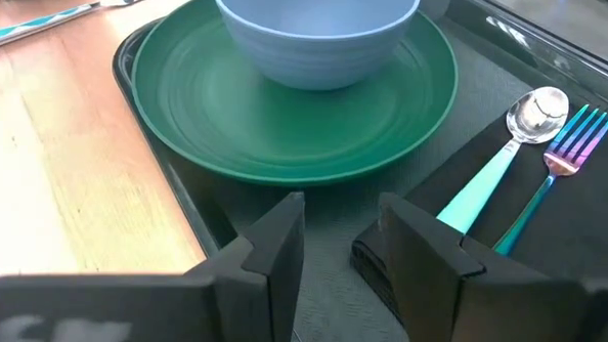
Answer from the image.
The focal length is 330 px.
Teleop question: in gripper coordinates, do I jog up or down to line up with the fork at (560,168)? Down
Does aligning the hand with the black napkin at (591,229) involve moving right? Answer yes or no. Yes
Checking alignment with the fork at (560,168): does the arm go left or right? Right
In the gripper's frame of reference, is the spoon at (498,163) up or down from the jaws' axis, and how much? Down: 1.3 inches
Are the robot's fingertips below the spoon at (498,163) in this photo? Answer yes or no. Yes
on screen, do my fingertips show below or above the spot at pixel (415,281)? Above
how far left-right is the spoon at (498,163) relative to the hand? Right: 4.9 inches
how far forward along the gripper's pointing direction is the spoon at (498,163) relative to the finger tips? 5.0 inches
